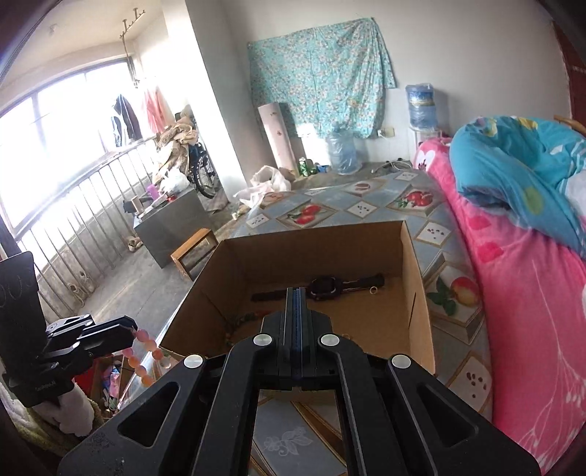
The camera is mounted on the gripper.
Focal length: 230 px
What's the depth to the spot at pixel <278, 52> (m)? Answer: 1.508 m.
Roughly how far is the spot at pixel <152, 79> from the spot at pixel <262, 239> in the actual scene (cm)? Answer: 269.1 cm.
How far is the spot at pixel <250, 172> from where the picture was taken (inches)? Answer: 75.1 in.
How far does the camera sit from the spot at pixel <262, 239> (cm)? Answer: 35.5 cm.
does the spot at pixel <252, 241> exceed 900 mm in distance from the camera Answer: Nope.
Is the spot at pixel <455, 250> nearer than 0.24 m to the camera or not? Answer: Nope.
